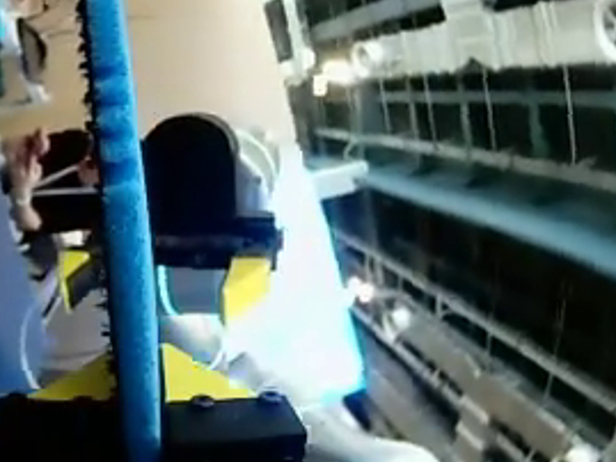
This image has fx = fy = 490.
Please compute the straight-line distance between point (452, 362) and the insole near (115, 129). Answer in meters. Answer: About 6.799 m
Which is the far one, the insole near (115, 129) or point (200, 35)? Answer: Point (200, 35)
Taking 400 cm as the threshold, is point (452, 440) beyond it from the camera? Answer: Yes
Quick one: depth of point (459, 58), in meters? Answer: About 4.810 m
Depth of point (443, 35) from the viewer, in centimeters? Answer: About 482.9 cm
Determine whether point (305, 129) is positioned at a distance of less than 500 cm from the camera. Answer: No
